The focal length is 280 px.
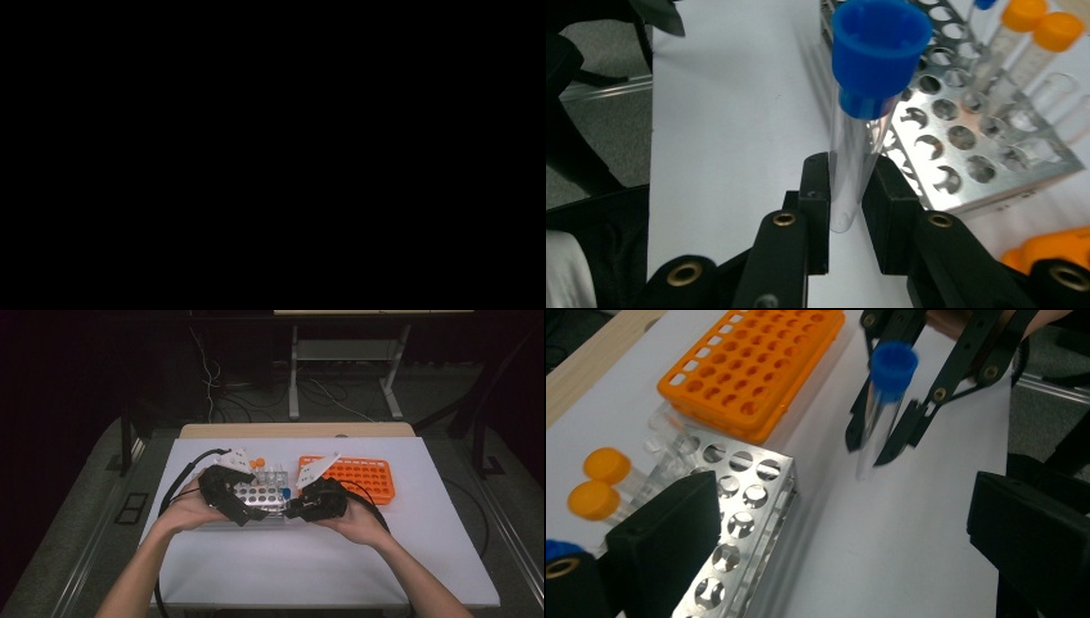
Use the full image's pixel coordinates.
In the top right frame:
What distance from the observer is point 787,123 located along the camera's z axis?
0.278 meters

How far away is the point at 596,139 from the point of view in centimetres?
105.1

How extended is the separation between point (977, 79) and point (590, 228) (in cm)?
45.7

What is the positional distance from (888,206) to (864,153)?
0.059ft

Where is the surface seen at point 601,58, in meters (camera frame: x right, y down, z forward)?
(-0.979, -0.433, 1.254)

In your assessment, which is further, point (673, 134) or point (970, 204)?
point (673, 134)

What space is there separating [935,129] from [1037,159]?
0.209 ft

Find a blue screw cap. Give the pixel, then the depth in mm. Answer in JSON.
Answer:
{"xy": [878, 64], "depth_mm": 41}

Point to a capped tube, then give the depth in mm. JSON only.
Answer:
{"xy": [859, 129], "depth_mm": 57}

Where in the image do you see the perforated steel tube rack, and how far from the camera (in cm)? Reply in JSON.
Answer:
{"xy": [955, 151], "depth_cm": 17.5}

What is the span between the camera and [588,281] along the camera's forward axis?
302 mm

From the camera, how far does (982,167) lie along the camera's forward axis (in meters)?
0.171

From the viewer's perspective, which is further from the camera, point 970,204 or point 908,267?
point 970,204

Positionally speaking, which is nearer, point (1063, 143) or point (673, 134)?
point (1063, 143)

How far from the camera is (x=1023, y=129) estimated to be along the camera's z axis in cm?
18.1

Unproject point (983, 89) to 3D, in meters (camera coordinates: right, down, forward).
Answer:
(0.119, -0.046, 0.198)

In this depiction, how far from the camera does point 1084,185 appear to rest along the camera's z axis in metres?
0.240

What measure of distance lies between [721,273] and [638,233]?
346 millimetres

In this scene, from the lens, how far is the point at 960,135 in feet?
0.607

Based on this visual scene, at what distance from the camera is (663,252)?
0.731 feet
